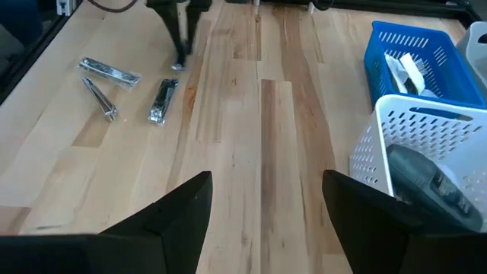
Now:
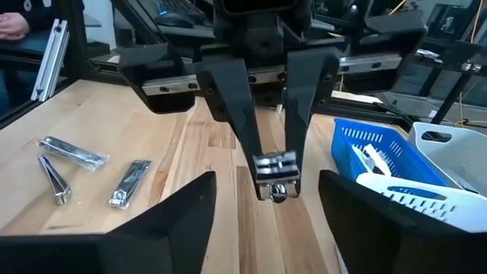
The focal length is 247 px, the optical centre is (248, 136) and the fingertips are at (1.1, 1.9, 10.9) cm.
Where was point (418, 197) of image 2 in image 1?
[442, 118]
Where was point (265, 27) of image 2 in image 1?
out of view
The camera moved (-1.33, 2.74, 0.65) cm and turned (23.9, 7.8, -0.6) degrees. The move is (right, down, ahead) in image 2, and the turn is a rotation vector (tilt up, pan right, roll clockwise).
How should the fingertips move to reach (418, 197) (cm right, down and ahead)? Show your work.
In image 1: (442, 118)
Lens distortion: small
With the camera's turn undone = (442, 118) rotated by (-23.9, -7.8, 0.6) degrees = (401, 223)
Shift in y = 223 - 197 = 26 px
Pixels from centre = 223 - 136 = 87 px
Depth = (focal length * move down - pixels from centre * move ahead) / shift = (247 * 2.74 - 87 * 0.65) / 26 = (676.78 - 56.55) / 26 = 620.23 / 26 = 23.9 cm
Right of the camera ~ 16.7 cm
Down from the camera ~ 5.9 cm
Offset = (right, down, depth) - fingertips = (16.7, 5.9, 23.9) - (1.1, 1.9, 10.9) = (15.6, 4.0, 13.0) cm
Between the fingers? no
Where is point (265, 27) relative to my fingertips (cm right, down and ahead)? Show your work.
In image 1: out of view, so can't triangulate
Estimated depth ~ 14.8 cm
Right of the camera = (x - centre x) * depth / focal length = (265 - 248) * 14.8 / 247 = 1.0 cm
Down from the camera = (y - centre y) * depth / focal length = (27 - 136) * 14.8 / 247 = -6.5 cm
Offset = (right, down, depth) - fingertips = (1.0, -6.5, 14.8) - (1.1, 1.9, 10.9) = (-0.1, -8.4, 3.9) cm
Between the fingers? no
